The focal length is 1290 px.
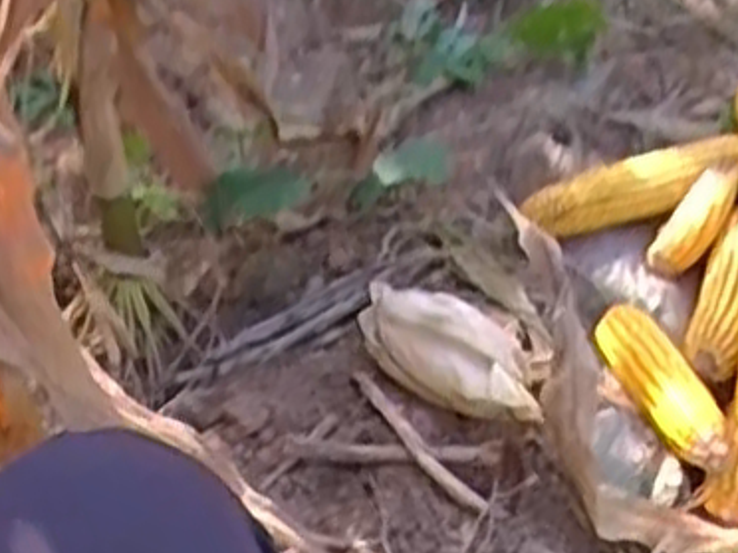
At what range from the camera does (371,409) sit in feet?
3.370

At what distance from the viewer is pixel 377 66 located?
4.674 ft

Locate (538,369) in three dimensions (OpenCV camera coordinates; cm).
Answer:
(12.8, 7.1, 98.4)

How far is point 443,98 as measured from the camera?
1.333m

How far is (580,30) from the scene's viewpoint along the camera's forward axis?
135.0cm

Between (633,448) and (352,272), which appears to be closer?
(633,448)

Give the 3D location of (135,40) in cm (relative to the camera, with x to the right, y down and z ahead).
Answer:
(-19.7, -19.9, 107.9)

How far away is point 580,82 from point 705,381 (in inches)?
16.78

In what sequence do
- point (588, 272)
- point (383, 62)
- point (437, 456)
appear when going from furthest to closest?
point (383, 62)
point (588, 272)
point (437, 456)

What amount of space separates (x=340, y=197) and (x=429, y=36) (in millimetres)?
337

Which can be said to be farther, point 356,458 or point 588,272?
point 588,272

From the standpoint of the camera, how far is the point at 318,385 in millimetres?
1080

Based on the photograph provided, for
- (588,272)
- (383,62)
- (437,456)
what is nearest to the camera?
(437,456)

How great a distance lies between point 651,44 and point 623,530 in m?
0.628

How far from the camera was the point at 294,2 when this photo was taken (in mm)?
1571

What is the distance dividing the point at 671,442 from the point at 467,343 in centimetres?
16.9

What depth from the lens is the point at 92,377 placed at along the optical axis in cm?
70.9

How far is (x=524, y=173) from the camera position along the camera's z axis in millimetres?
1229

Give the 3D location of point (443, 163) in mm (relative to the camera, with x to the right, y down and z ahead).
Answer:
(70, -107, 1226)

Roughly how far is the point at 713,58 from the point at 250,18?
487 mm

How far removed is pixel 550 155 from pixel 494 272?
0.540ft

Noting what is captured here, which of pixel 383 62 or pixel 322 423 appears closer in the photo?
pixel 322 423

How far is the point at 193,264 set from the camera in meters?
1.211
